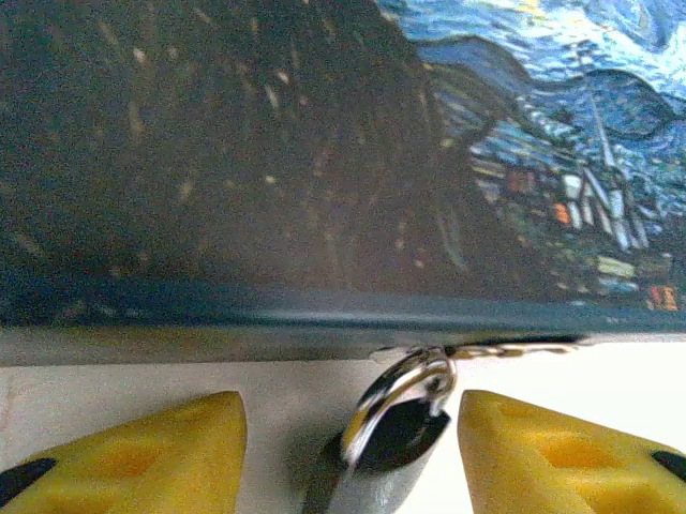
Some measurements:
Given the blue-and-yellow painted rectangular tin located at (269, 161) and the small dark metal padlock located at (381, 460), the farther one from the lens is the small dark metal padlock.
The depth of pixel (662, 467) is 6.0 cm.
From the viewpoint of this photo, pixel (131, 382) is 9.1 cm away.
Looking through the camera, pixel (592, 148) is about 6.3 cm away.
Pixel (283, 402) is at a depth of 10.5 cm.
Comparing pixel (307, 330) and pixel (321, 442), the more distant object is pixel (321, 442).
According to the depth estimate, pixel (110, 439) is 7.1 cm from the camera.
